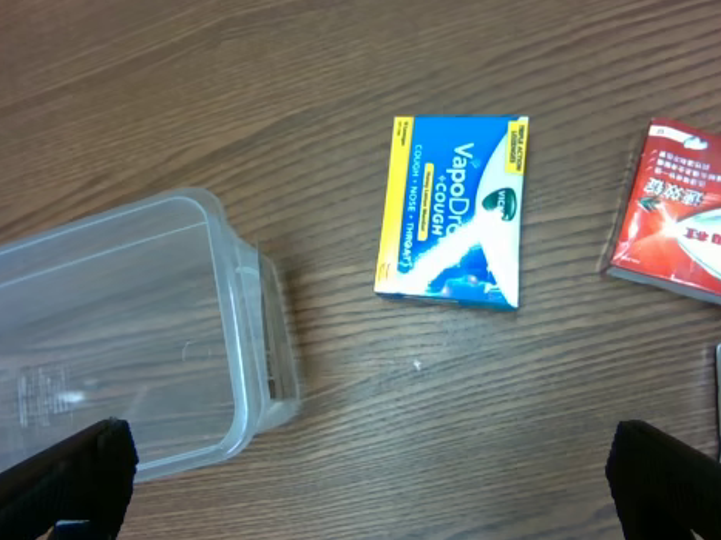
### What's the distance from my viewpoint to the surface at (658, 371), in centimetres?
27.1 cm

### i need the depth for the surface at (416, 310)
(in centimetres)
31.0 cm

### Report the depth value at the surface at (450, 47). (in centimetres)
34.3 cm

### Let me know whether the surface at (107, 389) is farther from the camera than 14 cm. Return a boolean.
true

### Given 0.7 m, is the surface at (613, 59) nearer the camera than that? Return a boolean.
true

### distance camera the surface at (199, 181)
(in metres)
0.367 m

